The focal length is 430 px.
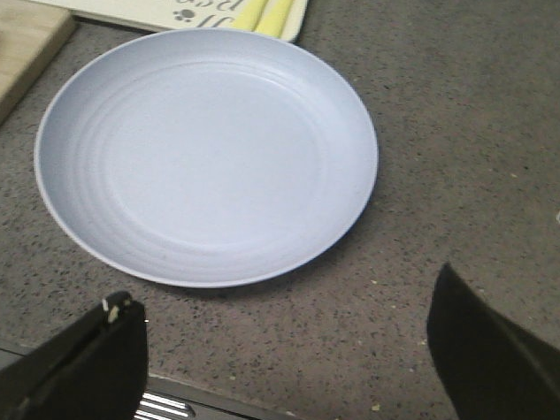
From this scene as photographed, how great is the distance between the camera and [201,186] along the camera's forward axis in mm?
305

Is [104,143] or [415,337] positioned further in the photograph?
[104,143]

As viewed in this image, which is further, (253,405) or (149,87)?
(149,87)

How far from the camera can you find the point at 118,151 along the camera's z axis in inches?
12.38

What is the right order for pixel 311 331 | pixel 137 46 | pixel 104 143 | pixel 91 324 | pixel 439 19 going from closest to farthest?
1. pixel 91 324
2. pixel 311 331
3. pixel 104 143
4. pixel 137 46
5. pixel 439 19

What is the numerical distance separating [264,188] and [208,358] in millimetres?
119

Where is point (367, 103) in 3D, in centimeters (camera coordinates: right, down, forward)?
(7.4, -8.9, 36.6)

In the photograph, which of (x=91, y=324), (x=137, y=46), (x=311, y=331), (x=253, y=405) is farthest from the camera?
(x=137, y=46)

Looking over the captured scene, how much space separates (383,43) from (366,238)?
0.211m

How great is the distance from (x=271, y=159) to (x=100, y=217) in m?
0.124

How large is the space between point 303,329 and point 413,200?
0.415ft

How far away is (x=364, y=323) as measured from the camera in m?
0.263

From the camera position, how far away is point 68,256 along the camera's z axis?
0.274m

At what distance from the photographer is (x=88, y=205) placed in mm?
280

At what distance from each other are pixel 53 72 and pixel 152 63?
0.084 m

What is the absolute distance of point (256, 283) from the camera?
0.273m

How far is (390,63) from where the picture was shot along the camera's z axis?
394 millimetres

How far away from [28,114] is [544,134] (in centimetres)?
40.9

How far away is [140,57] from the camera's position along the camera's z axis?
34.2cm

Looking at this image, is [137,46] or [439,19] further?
[439,19]

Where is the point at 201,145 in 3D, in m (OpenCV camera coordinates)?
(-0.059, -0.048, 0.324)

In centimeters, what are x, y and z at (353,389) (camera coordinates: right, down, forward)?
(4.0, 9.8, 24.3)

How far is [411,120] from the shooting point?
358mm
